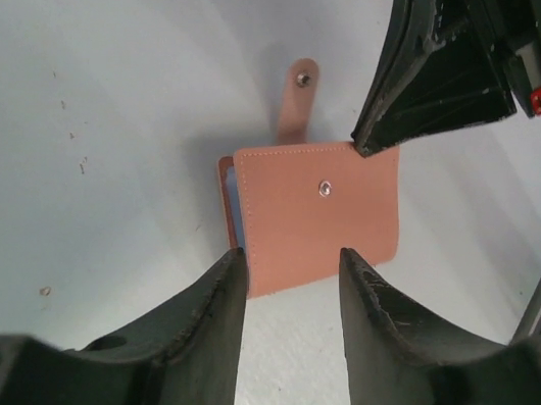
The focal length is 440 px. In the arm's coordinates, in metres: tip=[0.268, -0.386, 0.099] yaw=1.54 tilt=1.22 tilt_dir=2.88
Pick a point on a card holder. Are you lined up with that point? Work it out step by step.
Card holder: pixel (310, 203)
Spot straight below the gripper: (198, 280)
Error right in the image ≈ 0.050 m
Error up in the image ≈ 0.042 m
Image right, in the arm's axes = (cos(yaw), sin(yaw)) = (cos(1.54), sin(1.54)) = (0.031, 1.000)
Image up, in the arm's axes = (-sin(yaw), cos(yaw)) = (-1.000, 0.031)
Move = error right × image right + error up × image up = 0.050 × (0.031, 1.000) + 0.042 × (-1.000, 0.031) = (-0.040, 0.051) m
New position = tip + move = (0.268, -0.386) + (-0.040, 0.051) = (0.228, -0.335) m
Distance to move = √((-0.040)² + 0.051²) = 0.065 m
Lined up (within 0.02 m)? 0.065 ≥ 0.02, so no
